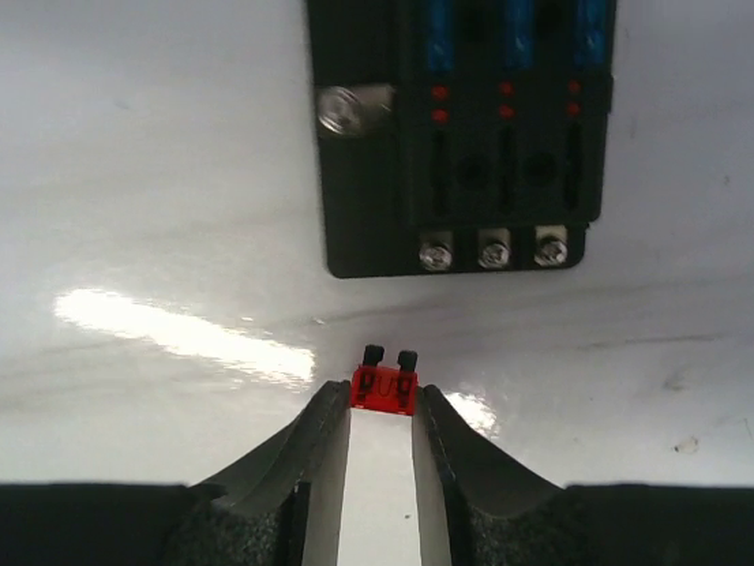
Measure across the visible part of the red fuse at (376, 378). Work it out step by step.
Physical size ≈ 1.8 cm
Endpoints: (353, 375), (416, 384)
Size in pixels = sqrt((416 - 353)^2 + (384 - 375)^2) = 64 px
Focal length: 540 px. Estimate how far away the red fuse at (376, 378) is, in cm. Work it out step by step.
Depth = focal length * physical size / size in pixels = 540 * 1.8 / 64 = 15.2 cm
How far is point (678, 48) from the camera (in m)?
0.13
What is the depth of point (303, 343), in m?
0.16
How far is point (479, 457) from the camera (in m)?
0.09
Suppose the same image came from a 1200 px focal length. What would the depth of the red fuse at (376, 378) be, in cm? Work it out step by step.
Depth = focal length * physical size / size in pixels = 1200 * 1.8 / 64 = 33.8 cm
